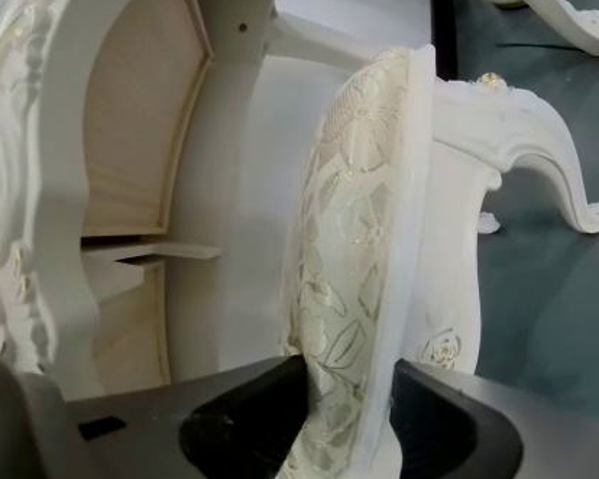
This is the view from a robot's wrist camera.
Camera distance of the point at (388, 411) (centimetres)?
7.4
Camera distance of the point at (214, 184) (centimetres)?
39.3
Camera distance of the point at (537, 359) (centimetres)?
20.1
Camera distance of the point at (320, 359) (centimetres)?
8.8
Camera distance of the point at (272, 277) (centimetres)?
40.7
